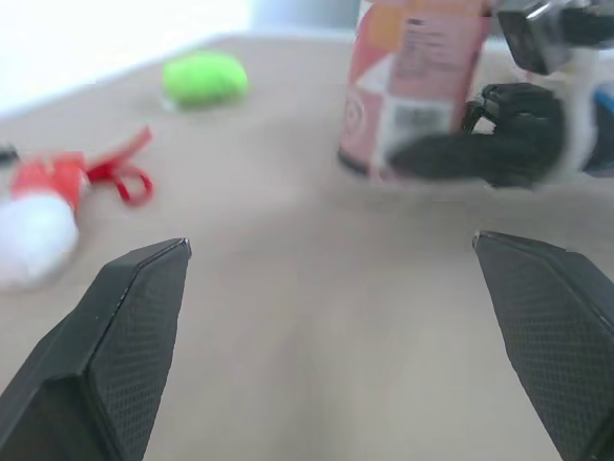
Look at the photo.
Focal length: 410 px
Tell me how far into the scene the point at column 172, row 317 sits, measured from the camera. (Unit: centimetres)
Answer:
8.7 centimetres
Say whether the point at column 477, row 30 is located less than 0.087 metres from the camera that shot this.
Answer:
No
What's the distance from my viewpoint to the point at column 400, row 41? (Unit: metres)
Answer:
0.214 metres
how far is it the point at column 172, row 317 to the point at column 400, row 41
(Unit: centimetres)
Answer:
18.9 centimetres
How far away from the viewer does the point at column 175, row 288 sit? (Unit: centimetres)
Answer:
9.0 centimetres
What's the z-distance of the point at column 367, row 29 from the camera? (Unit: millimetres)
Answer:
224 millimetres
